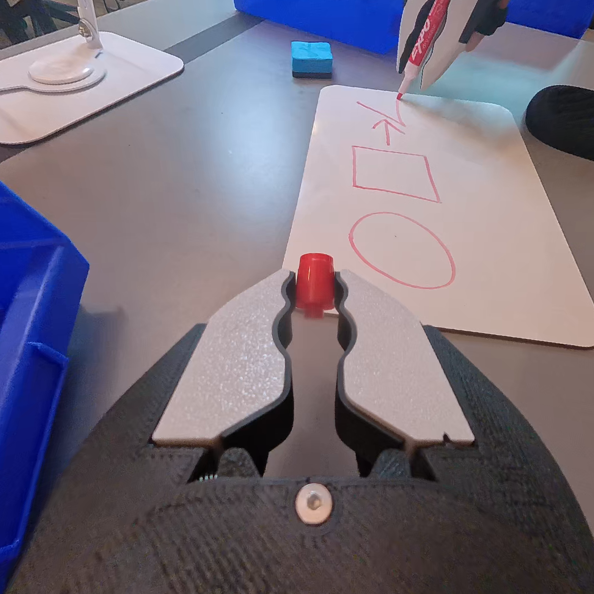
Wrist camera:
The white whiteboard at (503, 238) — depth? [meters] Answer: I'd estimate 0.246 meters.
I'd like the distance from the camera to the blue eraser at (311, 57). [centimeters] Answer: 37.1 centimeters or so.
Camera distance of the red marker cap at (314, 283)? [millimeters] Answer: Roughly 131 millimeters.
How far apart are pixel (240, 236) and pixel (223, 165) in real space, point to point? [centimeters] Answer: About 9.2 centimeters.
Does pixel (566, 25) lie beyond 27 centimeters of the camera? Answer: Yes.
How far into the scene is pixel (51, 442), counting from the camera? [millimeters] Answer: I'd estimate 168 millimeters.
